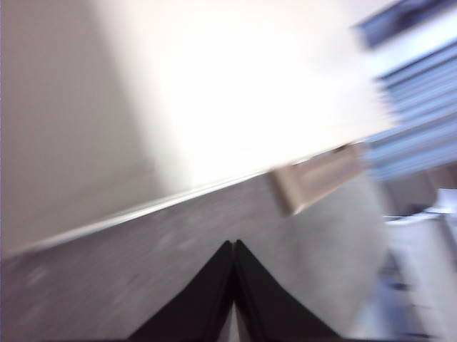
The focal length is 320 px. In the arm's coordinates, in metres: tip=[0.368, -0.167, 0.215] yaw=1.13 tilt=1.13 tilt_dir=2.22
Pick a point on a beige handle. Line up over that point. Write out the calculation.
Beige handle: at (318, 179)
Spot straight below the gripper: (52, 313)
Gap right in the picture: about 0.072 m
Gap up in the picture: about 0.061 m
Picture right, in the arm's axes = (cos(yaw), sin(yaw)) = (cos(1.13), sin(1.13)) = (0.427, 0.904)
Picture up, in the arm's axes = (-sin(yaw), cos(yaw)) = (-0.904, 0.427)
Move = gap right * picture right + gap up * picture up = 0.072 * (0.427, 0.904) + 0.061 * (-0.904, 0.427) = (-0.024, 0.091) m
New position = tip + move = (0.368, -0.167) + (-0.024, 0.091) = (0.344, -0.076) m
Length of the move = sqrt((-0.024)^2 + 0.091^2) = 0.094 m
Lined up before the move (within 0.02 m)? 0.094 >= 0.02, so no
